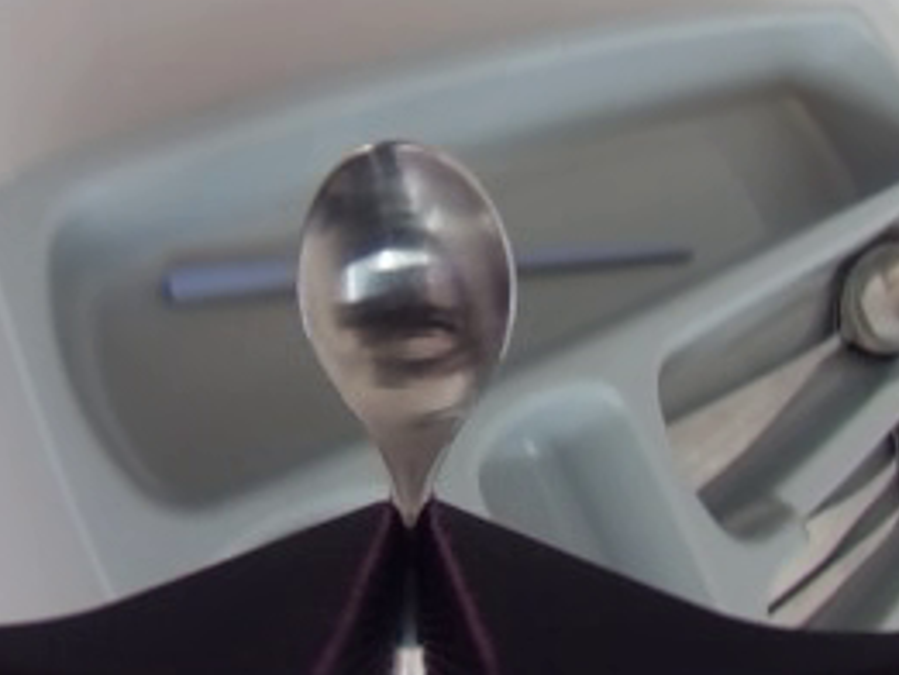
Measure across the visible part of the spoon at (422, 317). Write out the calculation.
Real size ~ 2.6 cm
Endpoints: (326, 367), (513, 270)
Size in pixels = sqrt((513 - 326)**2 + (367 - 270)**2) = 211 px
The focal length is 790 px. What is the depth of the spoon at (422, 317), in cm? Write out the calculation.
Depth = focal length * real size / size in pixels = 790 * 2.6 / 211 = 9.7 cm
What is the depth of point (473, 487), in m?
0.157
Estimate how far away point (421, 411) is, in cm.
9.6
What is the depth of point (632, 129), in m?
0.277
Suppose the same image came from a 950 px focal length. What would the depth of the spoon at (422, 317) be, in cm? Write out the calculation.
Depth = focal length * real size / size in pixels = 950 * 2.6 / 211 = 11.7 cm
